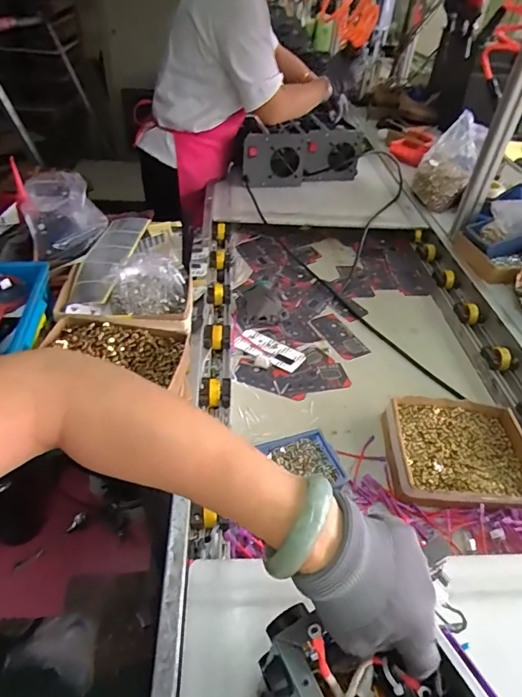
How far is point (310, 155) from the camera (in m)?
1.324
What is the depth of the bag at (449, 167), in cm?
130.9
